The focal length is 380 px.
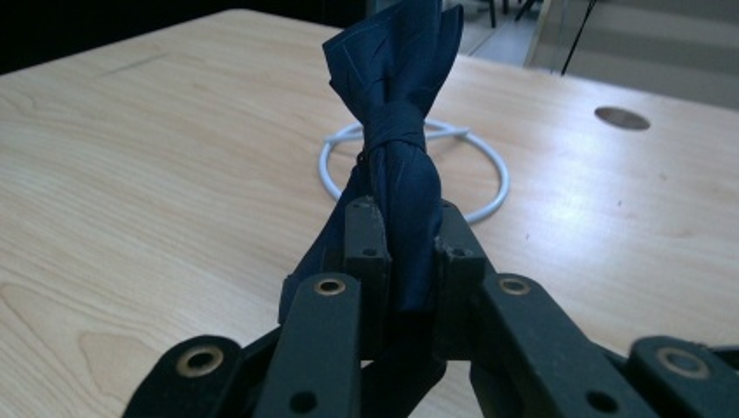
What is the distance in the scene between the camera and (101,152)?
27.4 centimetres

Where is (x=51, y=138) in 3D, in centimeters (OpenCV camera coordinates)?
(-24.1, -5.3, 28.6)

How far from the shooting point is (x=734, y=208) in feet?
0.862

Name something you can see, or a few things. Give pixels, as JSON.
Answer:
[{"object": "dark navy bow tie", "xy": [396, 131]}]

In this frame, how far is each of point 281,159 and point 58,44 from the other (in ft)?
2.775

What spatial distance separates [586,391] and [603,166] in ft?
0.981

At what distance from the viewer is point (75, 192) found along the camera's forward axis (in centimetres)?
24.0

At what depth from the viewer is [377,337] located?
79 mm

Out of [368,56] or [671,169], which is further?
[671,169]

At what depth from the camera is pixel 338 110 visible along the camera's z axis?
13.45 inches

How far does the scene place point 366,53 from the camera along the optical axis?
12.5 centimetres

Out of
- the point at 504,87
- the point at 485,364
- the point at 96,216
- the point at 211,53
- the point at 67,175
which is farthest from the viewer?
the point at 211,53

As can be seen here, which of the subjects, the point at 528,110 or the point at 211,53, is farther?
the point at 211,53

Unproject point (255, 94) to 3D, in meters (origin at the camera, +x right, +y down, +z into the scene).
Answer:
(-0.108, -0.108, 0.360)

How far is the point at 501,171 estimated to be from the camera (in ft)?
0.905

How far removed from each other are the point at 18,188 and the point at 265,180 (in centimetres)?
15.4

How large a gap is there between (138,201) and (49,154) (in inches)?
3.85

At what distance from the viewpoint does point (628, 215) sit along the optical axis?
25.2 cm
